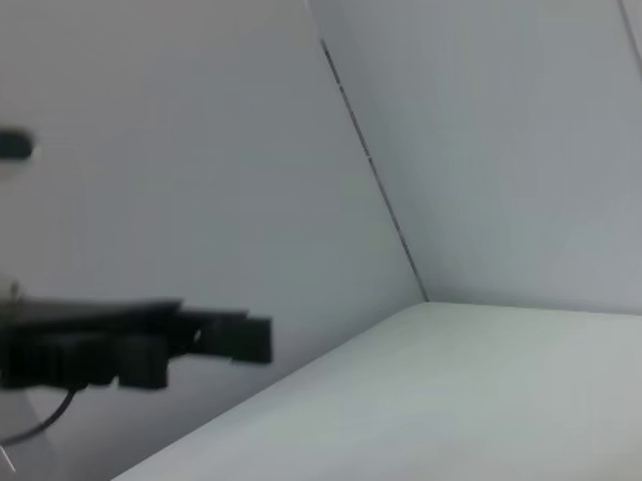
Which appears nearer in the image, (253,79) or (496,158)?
(496,158)

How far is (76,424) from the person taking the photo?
3.014 feet

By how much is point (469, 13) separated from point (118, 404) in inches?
19.83

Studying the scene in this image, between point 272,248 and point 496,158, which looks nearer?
point 496,158

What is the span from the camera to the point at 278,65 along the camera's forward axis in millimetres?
997

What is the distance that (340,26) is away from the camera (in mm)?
974

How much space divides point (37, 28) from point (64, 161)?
0.410ft

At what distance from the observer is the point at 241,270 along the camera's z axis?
981 millimetres

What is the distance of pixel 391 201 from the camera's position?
1039mm

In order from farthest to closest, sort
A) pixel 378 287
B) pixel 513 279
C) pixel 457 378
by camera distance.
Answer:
1. pixel 378 287
2. pixel 513 279
3. pixel 457 378

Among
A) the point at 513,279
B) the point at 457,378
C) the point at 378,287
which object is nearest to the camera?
the point at 457,378

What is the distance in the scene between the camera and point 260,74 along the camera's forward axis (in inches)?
38.94

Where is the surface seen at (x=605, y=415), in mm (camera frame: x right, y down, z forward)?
(176, 108, 571)

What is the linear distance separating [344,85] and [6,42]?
0.343 meters

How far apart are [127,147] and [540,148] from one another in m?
0.411

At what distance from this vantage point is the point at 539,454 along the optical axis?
0.559 metres

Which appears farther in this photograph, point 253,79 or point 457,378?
point 253,79

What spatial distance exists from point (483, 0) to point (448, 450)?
353mm

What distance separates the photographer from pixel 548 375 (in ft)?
2.192

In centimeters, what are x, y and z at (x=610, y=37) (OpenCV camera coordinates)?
(19.4, -13.6, 63.0)

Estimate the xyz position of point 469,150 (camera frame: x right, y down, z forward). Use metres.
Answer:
(0.136, -0.082, 0.849)

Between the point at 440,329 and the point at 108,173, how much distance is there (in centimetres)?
35.7

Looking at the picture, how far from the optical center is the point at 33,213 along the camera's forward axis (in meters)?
0.899
